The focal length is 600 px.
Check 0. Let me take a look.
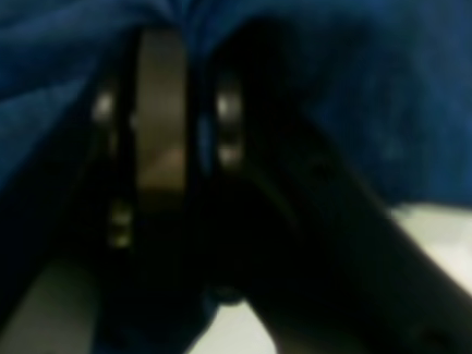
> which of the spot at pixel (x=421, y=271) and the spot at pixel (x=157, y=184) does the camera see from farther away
The spot at pixel (x=157, y=184)
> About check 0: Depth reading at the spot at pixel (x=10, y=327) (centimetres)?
Approx. 5.8 cm
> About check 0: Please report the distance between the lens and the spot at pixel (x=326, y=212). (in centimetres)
Approx. 7.5 cm
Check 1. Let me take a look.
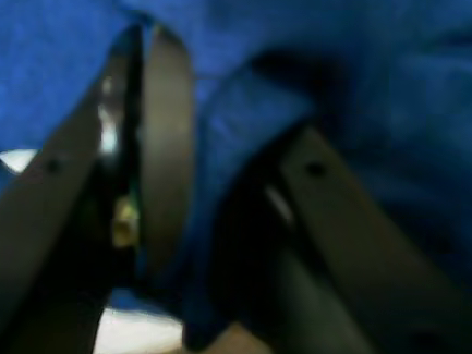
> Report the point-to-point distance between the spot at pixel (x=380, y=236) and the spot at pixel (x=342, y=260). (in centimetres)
Approx. 0.7 cm
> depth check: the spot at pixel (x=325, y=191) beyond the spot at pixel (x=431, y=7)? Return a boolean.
False
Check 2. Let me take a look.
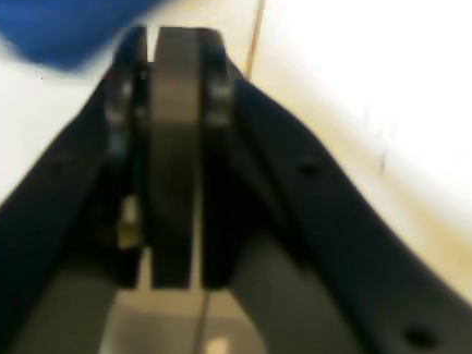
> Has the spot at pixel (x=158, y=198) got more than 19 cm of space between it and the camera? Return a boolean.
False
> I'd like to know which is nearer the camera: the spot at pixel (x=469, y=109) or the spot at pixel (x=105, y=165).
The spot at pixel (x=105, y=165)
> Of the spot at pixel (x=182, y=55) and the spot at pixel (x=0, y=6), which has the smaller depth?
The spot at pixel (x=182, y=55)
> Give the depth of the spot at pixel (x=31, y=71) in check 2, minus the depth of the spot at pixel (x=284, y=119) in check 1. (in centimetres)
5.4 cm
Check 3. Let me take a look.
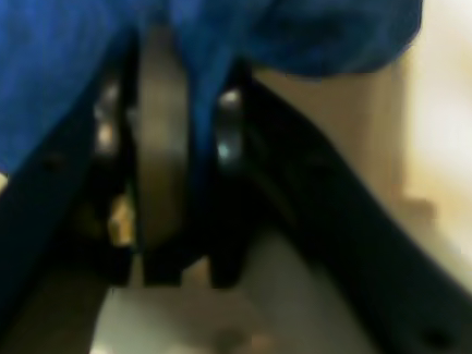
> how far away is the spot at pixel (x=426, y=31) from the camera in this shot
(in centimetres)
Approx. 13.0 cm
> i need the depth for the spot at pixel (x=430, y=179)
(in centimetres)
Approx. 14.3 cm
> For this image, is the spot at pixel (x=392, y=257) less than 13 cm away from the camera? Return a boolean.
True
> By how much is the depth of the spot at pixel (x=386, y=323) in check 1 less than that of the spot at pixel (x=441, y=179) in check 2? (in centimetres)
9.6 cm
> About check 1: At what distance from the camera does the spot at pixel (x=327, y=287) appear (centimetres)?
Approx. 6.9 cm
